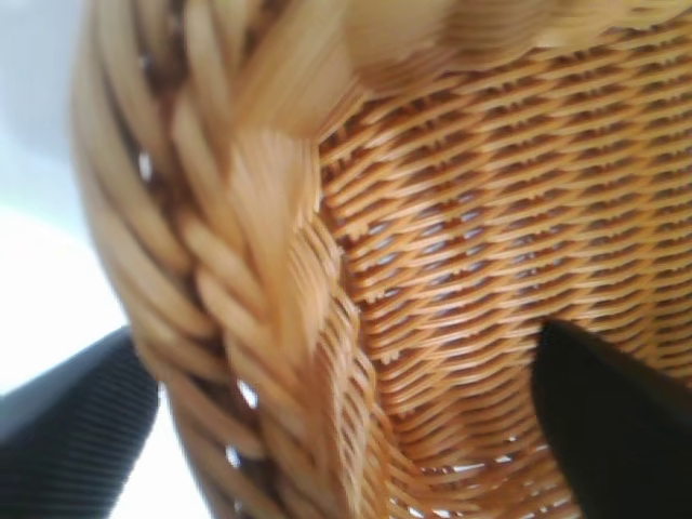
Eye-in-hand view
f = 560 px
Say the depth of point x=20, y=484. 75 millimetres
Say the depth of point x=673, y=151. 156 millimetres
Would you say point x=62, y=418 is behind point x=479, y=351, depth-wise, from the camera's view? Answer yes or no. no
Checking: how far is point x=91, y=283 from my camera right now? 143 millimetres
